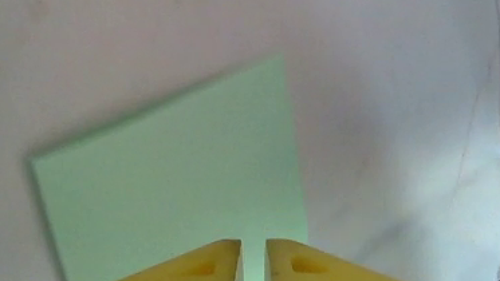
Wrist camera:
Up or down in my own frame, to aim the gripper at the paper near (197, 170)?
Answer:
Move the gripper down.
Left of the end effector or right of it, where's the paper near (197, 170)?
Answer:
Left, I think.
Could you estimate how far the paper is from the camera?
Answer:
About 17.4 cm from the camera.
